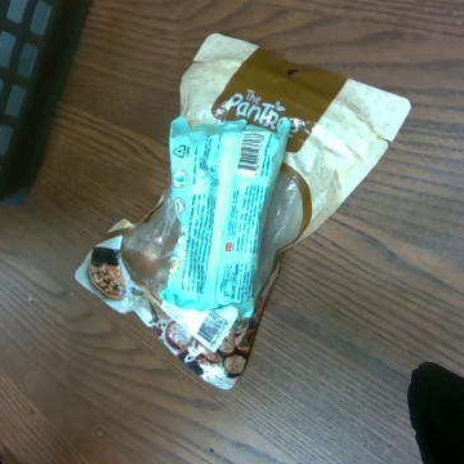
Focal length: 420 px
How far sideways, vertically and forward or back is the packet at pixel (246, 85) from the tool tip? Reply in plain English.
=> You'd move 0.023 meters right, 0.043 meters up and 0.225 meters forward.
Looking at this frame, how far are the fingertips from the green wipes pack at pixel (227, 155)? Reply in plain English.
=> Estimated at 0.181 meters.
